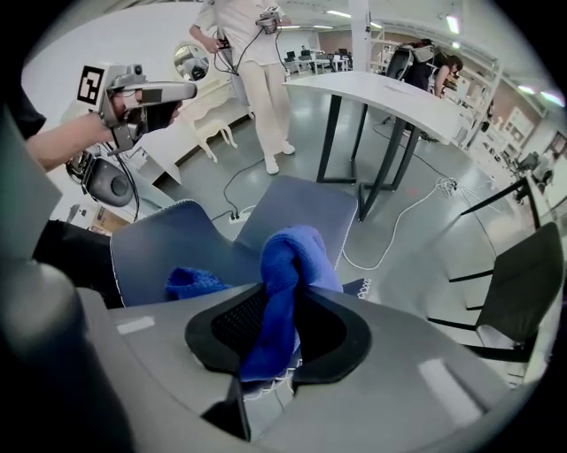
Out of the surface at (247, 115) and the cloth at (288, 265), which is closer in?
the cloth at (288, 265)
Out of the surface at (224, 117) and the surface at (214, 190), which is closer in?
the surface at (214, 190)
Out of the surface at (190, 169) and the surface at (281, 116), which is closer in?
the surface at (281, 116)
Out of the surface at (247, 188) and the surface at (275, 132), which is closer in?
the surface at (275, 132)
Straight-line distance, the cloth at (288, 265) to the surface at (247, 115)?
2.80 meters
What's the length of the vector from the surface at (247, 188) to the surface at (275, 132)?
0.58 meters
